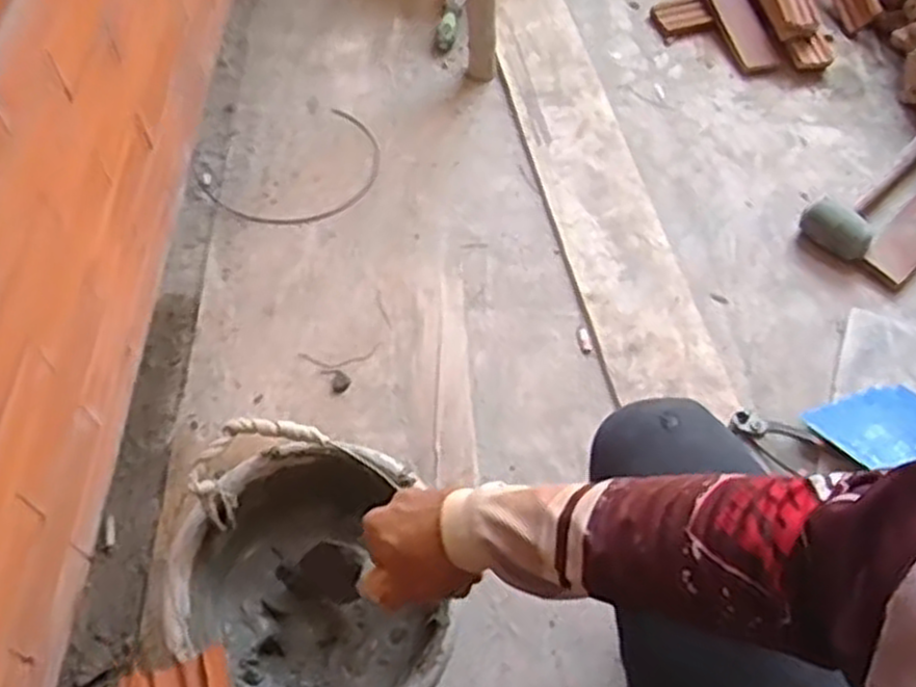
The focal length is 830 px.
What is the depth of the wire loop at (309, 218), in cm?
116.5
